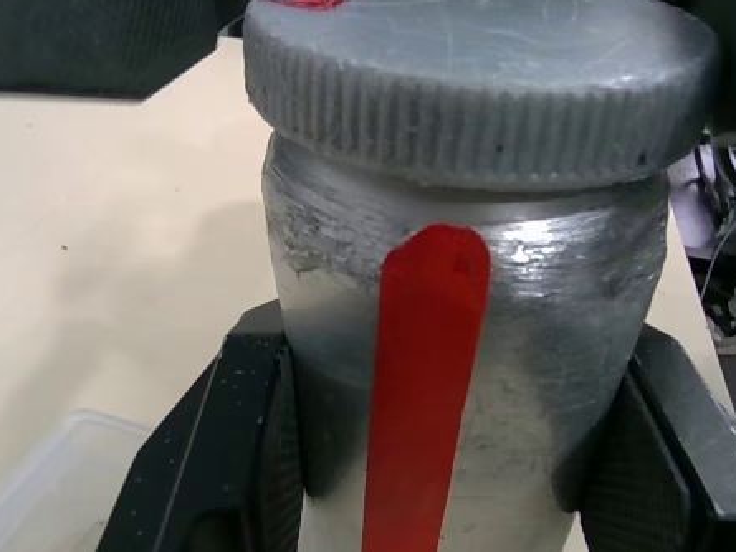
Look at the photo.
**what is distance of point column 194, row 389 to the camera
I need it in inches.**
2.8

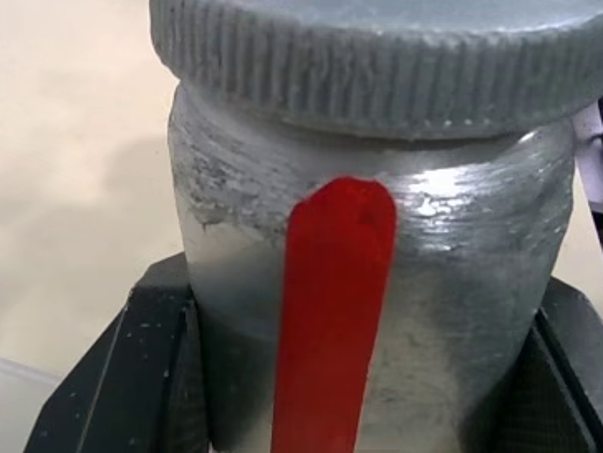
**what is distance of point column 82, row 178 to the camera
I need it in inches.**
14.8

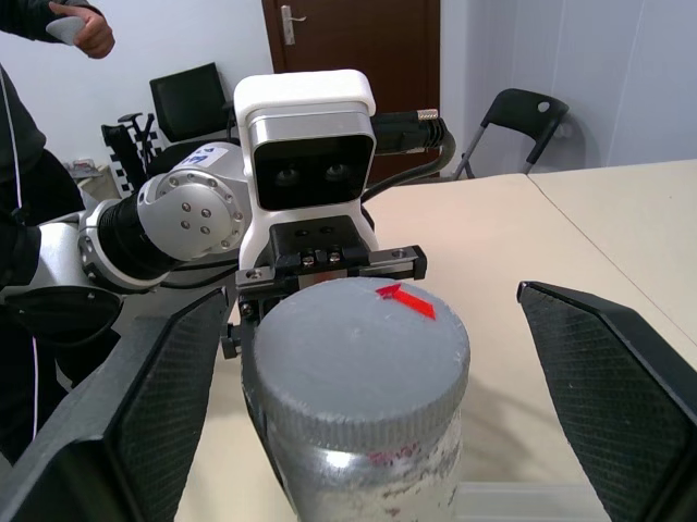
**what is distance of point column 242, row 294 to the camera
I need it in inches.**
5.8

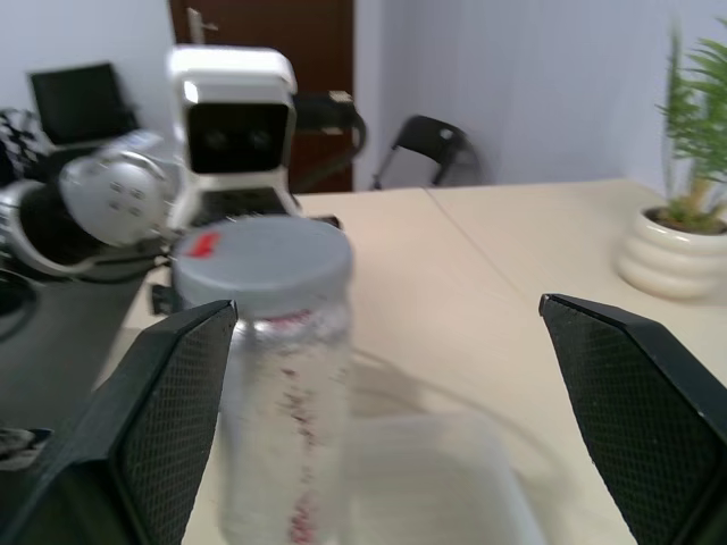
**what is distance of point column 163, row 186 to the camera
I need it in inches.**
10.7

